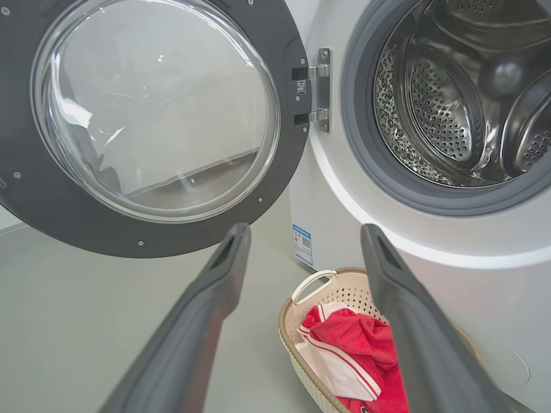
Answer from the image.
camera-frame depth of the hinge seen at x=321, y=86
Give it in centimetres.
Its depth is about 48.9cm.
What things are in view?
Washing machine, basket, red and white clothes, gripper fingers.
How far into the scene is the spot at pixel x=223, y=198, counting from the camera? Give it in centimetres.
Its depth is about 45.8cm.
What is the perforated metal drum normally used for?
It holds and tumbles clothes while they are washed.
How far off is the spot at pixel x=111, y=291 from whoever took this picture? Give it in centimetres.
Its depth is about 75.2cm.
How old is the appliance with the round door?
Can't tell from the photo.
